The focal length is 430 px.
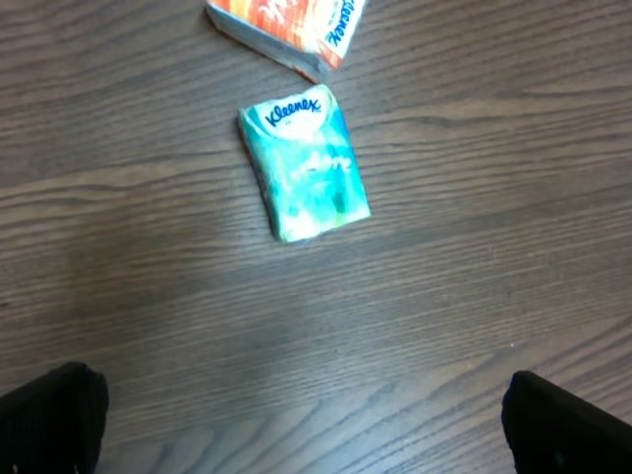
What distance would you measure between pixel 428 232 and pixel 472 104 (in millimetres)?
84

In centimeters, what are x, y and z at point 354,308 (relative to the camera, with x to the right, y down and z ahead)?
(2.3, 4.4, 26.2)

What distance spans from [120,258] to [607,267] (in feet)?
1.03

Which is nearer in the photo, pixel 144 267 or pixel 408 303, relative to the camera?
pixel 144 267

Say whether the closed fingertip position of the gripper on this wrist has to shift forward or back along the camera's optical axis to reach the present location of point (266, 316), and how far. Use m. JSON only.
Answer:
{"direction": "forward", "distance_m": 0.157}

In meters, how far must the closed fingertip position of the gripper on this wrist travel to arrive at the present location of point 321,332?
0.17

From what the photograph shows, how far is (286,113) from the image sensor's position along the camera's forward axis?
0.22 m

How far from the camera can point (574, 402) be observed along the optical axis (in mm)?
77

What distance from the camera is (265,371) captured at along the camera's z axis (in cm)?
25.4

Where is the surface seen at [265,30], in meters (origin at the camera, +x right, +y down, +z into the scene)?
(-0.026, -0.103, 0.214)

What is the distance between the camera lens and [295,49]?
0.22 meters

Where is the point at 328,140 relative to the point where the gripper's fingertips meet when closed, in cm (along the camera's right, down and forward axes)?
(1.1, -8.4, 12.7)

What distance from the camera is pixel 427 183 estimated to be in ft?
0.87

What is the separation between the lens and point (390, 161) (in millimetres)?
260

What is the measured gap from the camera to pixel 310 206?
0.22 metres

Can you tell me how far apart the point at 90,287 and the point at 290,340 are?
117mm

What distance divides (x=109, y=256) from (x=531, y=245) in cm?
25.9

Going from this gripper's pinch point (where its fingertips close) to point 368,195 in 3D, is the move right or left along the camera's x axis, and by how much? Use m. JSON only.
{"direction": "right", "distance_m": 0.035}

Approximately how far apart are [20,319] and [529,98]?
1.082 feet

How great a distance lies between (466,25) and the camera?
265 millimetres

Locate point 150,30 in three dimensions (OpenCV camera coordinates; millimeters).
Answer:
(-91, -113, 230)

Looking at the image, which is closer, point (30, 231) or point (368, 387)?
point (30, 231)

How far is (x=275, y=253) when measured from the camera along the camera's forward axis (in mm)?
250

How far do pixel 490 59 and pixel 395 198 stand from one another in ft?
0.35

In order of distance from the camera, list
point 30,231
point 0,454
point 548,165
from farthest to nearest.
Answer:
point 548,165 > point 30,231 > point 0,454

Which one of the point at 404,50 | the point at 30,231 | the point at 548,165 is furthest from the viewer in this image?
the point at 548,165

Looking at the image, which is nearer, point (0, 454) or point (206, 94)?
point (0, 454)
